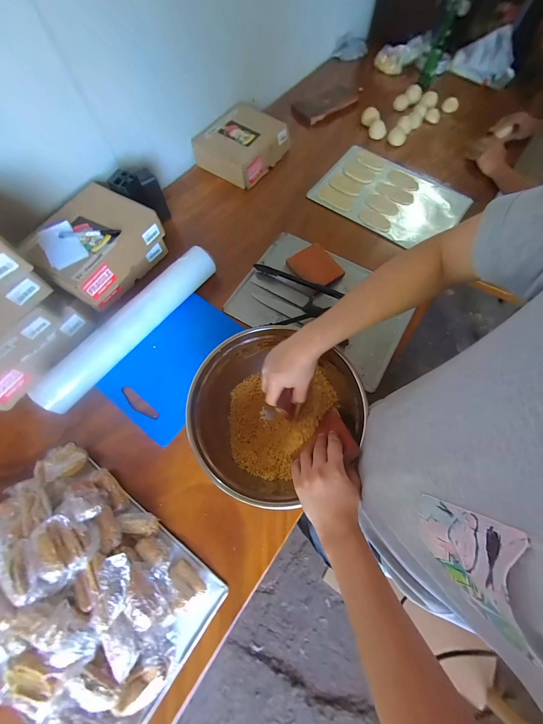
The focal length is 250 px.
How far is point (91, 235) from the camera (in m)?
0.581
